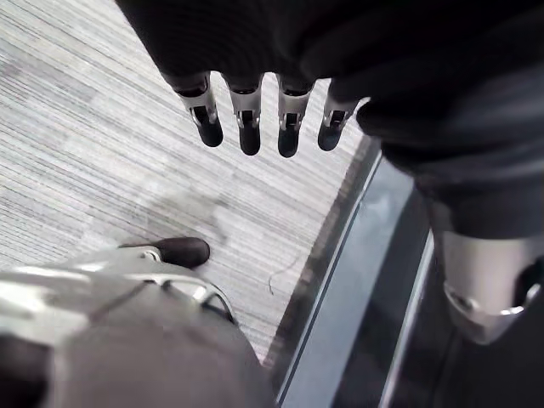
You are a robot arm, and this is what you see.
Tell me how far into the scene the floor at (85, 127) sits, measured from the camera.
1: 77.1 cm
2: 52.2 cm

2

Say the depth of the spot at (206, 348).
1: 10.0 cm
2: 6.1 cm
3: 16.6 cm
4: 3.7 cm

3

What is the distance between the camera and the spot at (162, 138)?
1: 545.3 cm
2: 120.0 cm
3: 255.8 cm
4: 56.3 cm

4

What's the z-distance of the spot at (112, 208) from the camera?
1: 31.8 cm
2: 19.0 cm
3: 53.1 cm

3

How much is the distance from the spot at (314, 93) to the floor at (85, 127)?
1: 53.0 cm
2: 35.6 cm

1

